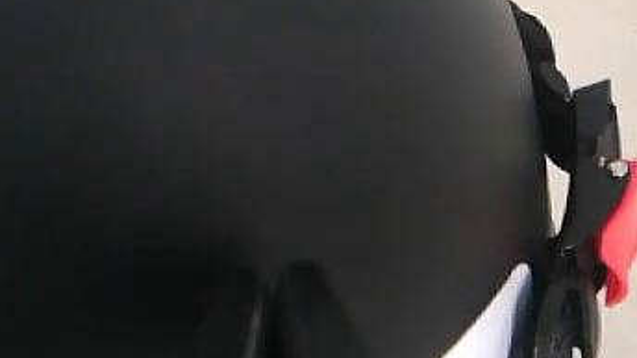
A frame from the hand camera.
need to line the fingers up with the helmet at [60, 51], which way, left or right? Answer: left
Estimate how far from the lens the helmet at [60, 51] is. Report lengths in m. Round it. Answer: about 0.12m
